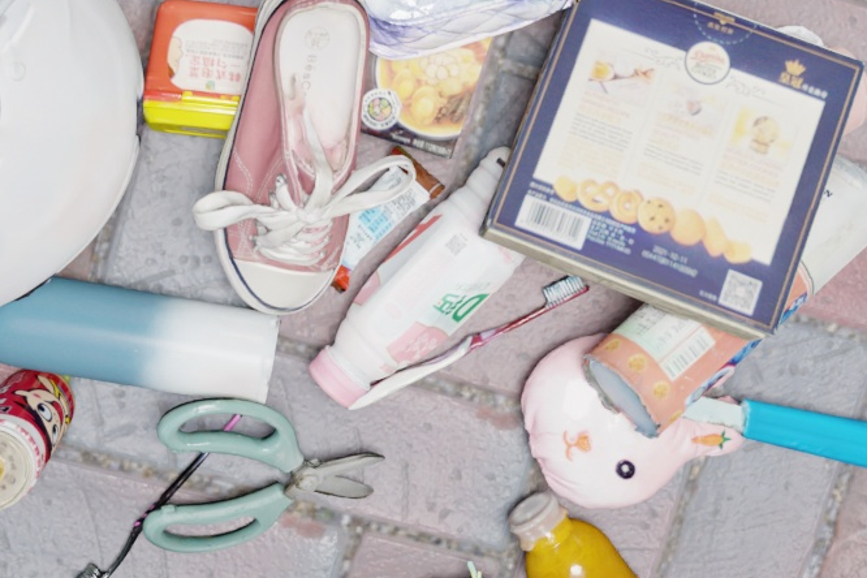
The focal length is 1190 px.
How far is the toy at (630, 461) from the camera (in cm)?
81.9
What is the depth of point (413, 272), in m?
0.752
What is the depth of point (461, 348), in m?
0.812
